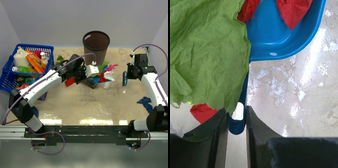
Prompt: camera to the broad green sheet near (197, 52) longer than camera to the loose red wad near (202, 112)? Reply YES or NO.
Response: NO

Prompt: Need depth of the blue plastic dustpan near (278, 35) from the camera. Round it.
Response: 11cm

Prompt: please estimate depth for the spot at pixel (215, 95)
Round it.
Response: 9cm

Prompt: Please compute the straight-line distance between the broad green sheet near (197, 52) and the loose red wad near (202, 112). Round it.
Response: 29cm

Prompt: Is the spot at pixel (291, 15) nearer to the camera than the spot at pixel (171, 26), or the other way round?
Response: The spot at pixel (171, 26)

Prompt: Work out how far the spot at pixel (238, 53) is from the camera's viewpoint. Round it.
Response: 9cm

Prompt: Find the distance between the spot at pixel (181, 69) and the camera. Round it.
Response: 8cm

